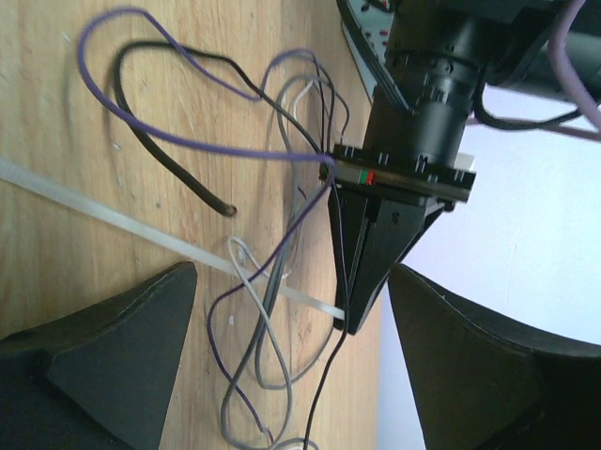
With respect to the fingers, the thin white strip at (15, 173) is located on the left.
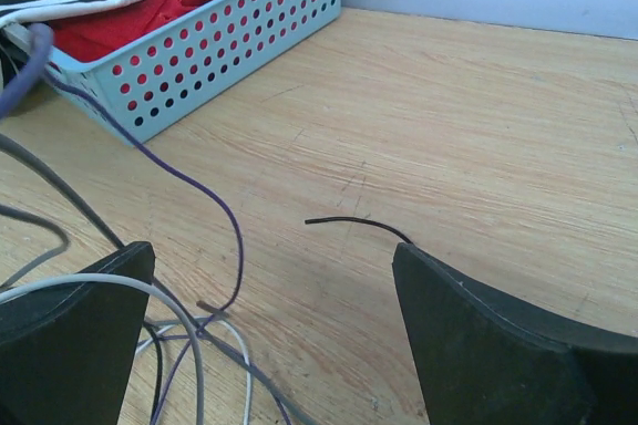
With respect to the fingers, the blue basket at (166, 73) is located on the left.
